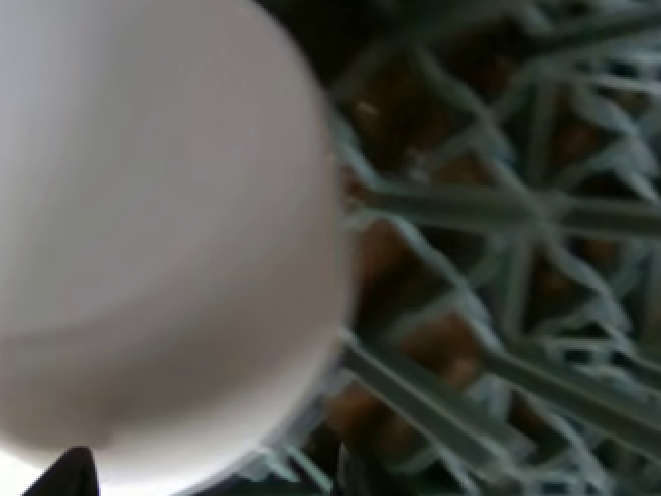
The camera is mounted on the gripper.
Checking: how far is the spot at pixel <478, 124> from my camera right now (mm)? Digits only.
225
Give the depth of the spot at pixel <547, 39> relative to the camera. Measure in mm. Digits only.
229
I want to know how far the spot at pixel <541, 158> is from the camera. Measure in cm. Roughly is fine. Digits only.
24
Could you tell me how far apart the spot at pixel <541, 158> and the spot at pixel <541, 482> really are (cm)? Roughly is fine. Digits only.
12
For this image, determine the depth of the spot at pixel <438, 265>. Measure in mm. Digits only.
221
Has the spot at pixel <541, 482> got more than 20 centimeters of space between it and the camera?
Yep
